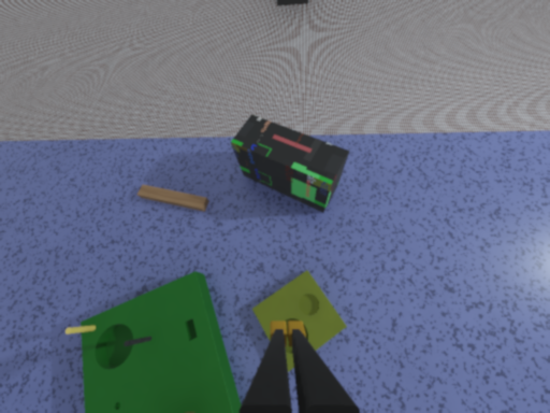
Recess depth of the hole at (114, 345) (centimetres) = 1.6
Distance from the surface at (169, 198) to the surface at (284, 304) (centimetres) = 23.7
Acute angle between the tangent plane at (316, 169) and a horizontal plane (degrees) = 0
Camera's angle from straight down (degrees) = 24
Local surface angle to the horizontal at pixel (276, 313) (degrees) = 0
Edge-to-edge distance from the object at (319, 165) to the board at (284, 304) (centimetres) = 8.8
